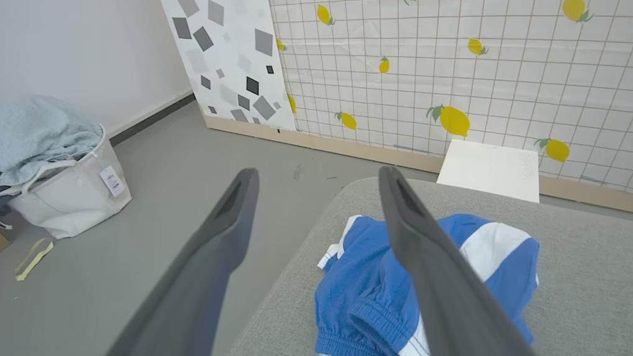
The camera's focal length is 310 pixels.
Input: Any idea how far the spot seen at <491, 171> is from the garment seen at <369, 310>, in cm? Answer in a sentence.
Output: My estimate is 69.1 cm.
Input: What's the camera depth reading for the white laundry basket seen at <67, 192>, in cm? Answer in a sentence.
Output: The camera is 96.7 cm from the white laundry basket seen at <67, 192>.
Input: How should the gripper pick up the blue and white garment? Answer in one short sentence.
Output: Pinch a raised fold of the cloth and lift it slowly so it doesn't snag or slip.
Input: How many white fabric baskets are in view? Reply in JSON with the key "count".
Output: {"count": 1}
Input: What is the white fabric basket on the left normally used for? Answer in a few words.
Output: Holding laundry or other soft items
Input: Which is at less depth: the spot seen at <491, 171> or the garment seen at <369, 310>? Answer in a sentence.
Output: That would be the garment.
